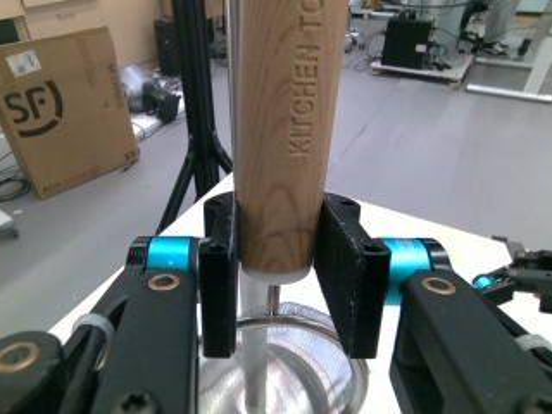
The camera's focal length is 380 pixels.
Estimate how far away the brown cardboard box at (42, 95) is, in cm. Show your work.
Real size ≈ 65.7 cm
Edges: (29, 41), (65, 189)
Size in the image = sqrt((65 - 29)^2 + (189 - 41)^2) = 152 px
Distance from the camera = focal length * real size / size in the image = 380 * 65.7 / 152 = 164.2 cm
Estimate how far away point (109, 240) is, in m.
1.50
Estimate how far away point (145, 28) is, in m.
2.94
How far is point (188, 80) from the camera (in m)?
1.31
